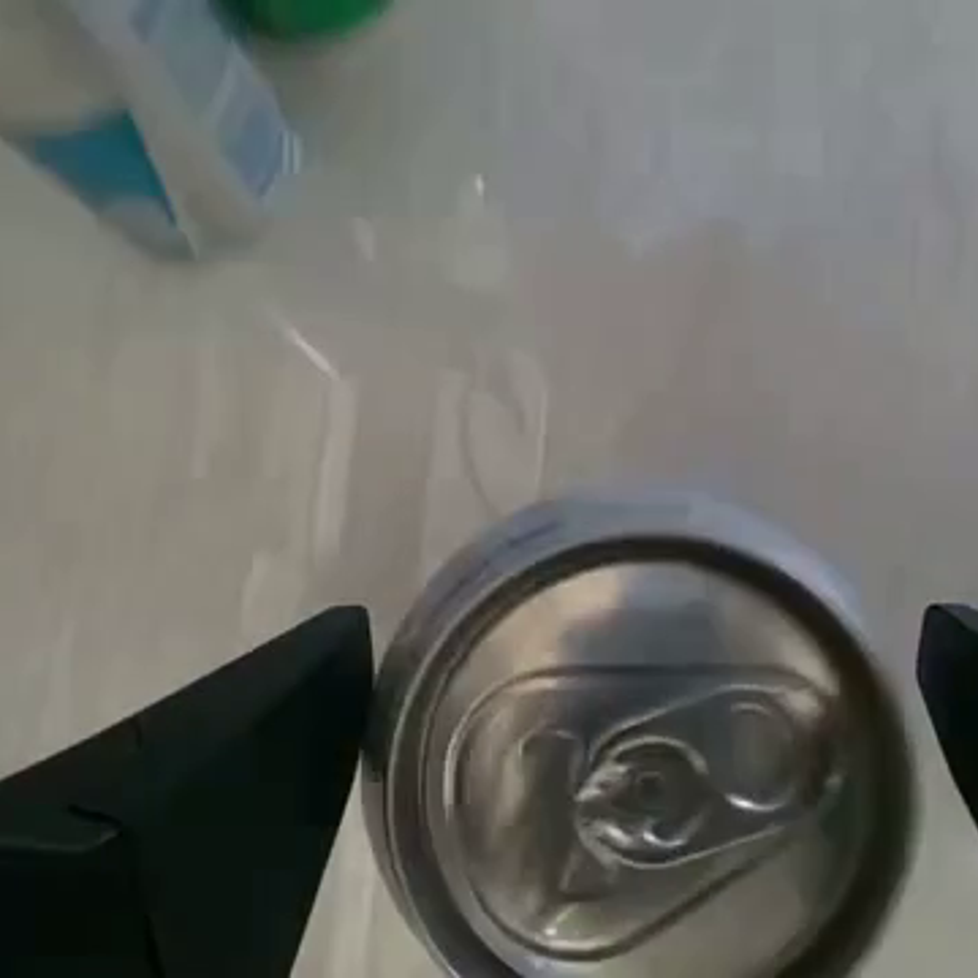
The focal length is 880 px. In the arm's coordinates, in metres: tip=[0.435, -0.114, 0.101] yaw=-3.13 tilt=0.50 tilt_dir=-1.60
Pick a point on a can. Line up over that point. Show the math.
Can: pixel (639, 770)
Spot straight below the gripper: (655, 641)
Gap right in the picture ≈ -0.004 m
Gap up in the picture ≈ -0.012 m
Picture right, in the arm's axes = (cos(yaw), sin(yaw)) = (cos(-3.13), sin(-3.13)) = (-1.000, -0.012)
Picture up, in the arm's axes = (-sin(yaw), cos(yaw)) = (0.012, -1.000)
Move = gap right × picture right + gap up × picture up = -0.004 × (-1.000, -0.012) + (-0.012) × (0.012, -1.000) = (0.004, 0.012) m
New position = tip + move = (0.435, -0.114) + (0.004, 0.012) = (0.439, -0.102) m
Distance to move = √(0.004² + 0.012²) = 0.013 m
Lined up before the move (within 0.02 m)? 0.013 < 0.02, so yes
